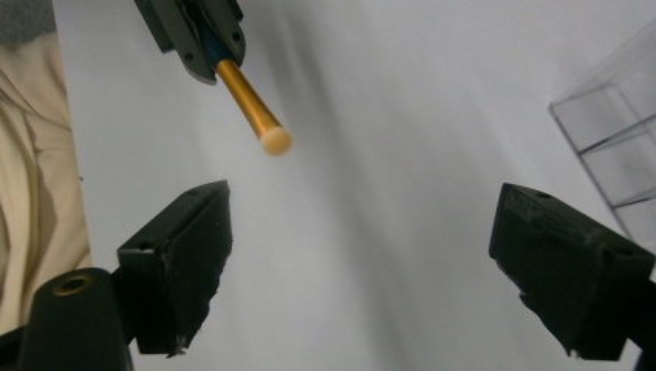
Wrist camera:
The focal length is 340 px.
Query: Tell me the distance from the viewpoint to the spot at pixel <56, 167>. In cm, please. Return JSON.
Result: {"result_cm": 28.6}
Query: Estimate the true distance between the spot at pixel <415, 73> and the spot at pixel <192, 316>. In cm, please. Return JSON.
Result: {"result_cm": 23.4}
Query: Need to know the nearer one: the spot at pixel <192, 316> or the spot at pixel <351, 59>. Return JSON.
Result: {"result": "spot at pixel <192, 316>"}
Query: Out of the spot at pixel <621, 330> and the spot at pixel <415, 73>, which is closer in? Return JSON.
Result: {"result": "spot at pixel <621, 330>"}
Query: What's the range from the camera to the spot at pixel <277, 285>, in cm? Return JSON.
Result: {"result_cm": 21.4}
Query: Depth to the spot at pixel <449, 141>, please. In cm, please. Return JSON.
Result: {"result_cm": 23.9}
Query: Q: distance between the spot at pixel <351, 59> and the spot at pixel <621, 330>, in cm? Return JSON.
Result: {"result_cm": 23.4}
